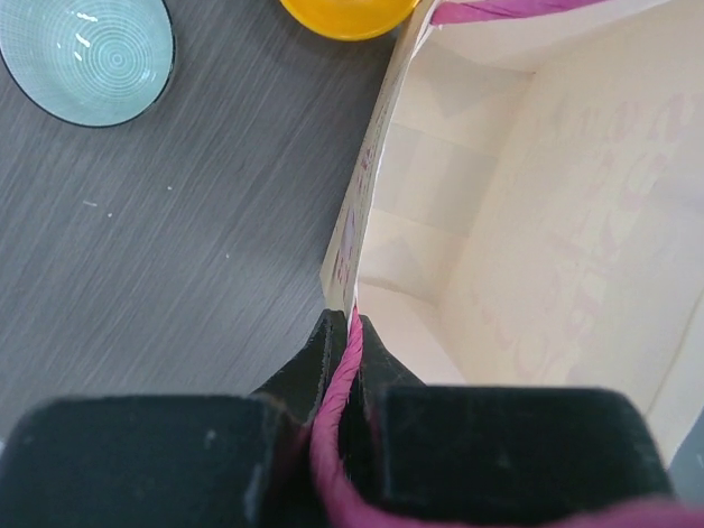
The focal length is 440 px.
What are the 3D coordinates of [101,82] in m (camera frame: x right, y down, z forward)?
(-0.188, -0.136, 0.328)

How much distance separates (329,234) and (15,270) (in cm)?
27.0

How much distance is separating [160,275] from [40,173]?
12.4cm

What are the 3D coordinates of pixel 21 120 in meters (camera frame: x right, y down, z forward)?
(-0.261, -0.113, 0.346)

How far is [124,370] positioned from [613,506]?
1.460 feet

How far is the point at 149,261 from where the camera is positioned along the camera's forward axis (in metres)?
0.380

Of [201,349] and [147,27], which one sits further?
[201,349]

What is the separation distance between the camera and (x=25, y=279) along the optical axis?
377 millimetres

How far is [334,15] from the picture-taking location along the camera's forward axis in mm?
313

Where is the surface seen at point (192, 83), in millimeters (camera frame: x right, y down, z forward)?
(-126, -143, 347)

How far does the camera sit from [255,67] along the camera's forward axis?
0.347 m

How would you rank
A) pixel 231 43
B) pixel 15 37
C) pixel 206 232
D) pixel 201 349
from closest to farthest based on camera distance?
pixel 15 37
pixel 231 43
pixel 206 232
pixel 201 349

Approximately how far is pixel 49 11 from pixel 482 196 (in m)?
0.337

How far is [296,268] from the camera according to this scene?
0.390 metres

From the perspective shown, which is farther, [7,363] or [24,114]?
[7,363]

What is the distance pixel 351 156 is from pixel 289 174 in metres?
0.054

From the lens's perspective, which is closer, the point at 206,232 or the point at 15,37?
the point at 15,37

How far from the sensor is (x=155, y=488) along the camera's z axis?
1.17 inches

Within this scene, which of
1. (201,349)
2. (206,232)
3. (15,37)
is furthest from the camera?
(201,349)

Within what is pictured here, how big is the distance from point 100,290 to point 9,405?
14.6 centimetres

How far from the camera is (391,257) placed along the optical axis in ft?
1.191

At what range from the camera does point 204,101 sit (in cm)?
35.1

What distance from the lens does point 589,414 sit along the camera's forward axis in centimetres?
3.3
